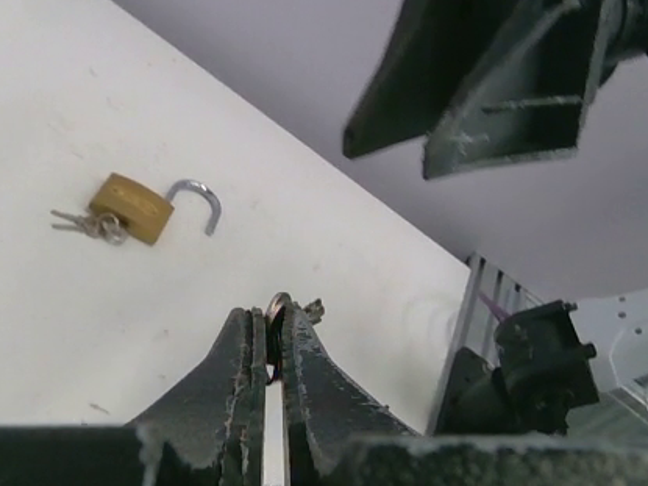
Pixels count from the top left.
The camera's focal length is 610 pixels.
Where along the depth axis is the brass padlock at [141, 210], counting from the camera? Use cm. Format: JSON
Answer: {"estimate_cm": 54.5}
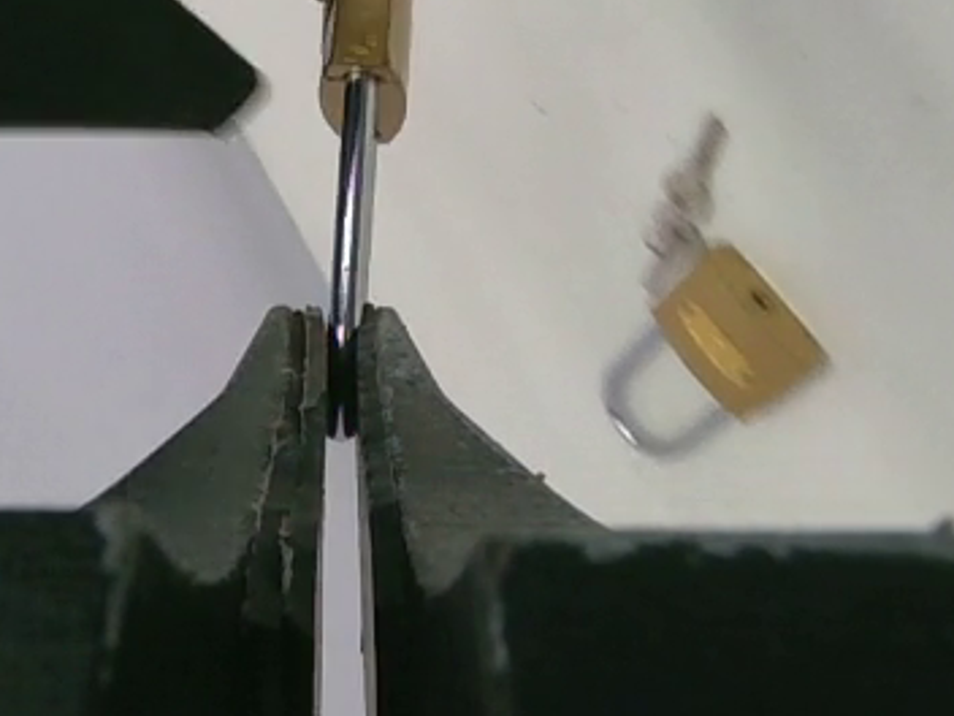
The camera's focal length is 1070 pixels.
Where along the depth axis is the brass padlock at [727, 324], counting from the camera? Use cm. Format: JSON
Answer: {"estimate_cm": 38.7}
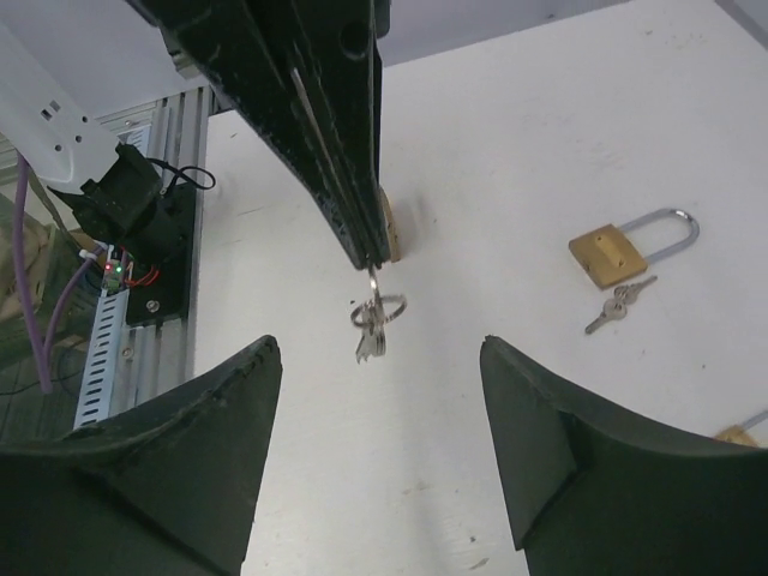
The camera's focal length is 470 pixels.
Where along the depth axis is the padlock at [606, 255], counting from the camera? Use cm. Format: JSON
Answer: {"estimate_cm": 42.9}
